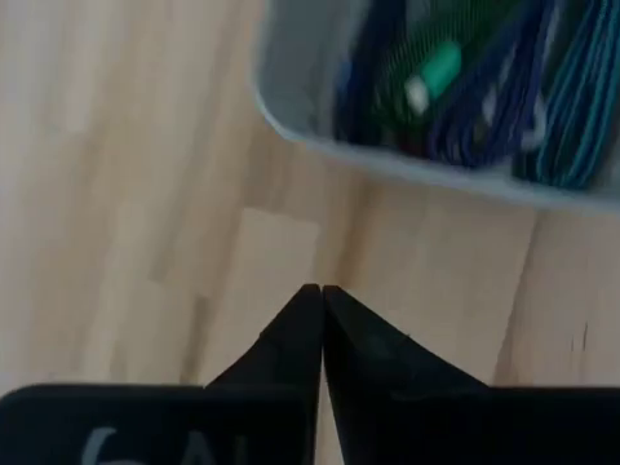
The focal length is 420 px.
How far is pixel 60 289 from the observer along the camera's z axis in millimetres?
223

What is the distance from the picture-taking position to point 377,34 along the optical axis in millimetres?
183

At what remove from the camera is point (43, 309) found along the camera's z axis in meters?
0.224

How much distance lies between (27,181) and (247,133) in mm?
131

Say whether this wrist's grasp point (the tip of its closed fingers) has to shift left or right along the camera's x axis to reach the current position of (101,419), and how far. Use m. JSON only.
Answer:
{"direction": "left", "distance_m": 0.022}

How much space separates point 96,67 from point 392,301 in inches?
7.71

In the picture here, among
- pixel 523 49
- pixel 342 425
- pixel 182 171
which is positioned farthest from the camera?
pixel 182 171

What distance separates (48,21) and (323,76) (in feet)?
0.525

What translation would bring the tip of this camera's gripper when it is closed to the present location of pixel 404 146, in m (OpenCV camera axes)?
(0.036, -0.057, 0.071)

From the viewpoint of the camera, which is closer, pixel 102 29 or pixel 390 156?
pixel 390 156

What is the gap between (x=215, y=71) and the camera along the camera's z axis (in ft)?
0.683

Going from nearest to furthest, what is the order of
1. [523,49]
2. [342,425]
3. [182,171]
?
[342,425] < [523,49] < [182,171]

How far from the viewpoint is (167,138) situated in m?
0.213

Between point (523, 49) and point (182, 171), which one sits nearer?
point (523, 49)

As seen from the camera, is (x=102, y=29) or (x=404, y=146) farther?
(x=102, y=29)

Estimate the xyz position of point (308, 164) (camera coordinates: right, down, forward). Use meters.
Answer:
(-0.001, -0.032, 0.201)

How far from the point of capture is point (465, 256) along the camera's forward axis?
0.190m

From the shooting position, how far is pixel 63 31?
22.2 centimetres

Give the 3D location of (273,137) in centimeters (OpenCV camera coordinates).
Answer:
(-1.8, -4.6, 20.4)

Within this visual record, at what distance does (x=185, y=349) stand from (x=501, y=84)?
189mm

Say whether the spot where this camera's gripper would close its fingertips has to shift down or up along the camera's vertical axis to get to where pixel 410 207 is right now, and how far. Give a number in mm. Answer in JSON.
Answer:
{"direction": "up", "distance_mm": 32}

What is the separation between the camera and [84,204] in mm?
220

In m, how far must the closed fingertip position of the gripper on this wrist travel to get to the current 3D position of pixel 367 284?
0.091

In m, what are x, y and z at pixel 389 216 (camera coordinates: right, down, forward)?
(0.036, -0.007, 0.196)

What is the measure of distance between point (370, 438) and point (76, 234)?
0.207 m

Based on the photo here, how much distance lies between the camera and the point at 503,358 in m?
0.188

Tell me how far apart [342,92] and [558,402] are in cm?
16.8
